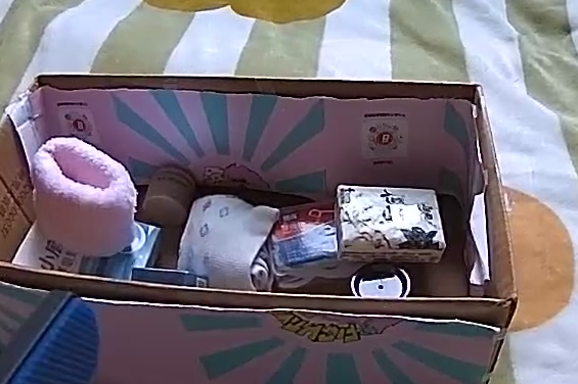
Is this statement false or true: the white patterned pouch is not to the right of the pink fuzzy roll? false
If this shot were printed on clear film and looked at from the front, would the pink fuzzy roll appear on the right or left of the white patterned pouch? left
Measured horizontally, which side edge of the photo is a longer distance from the small patterned box at (389, 223): left or right? left
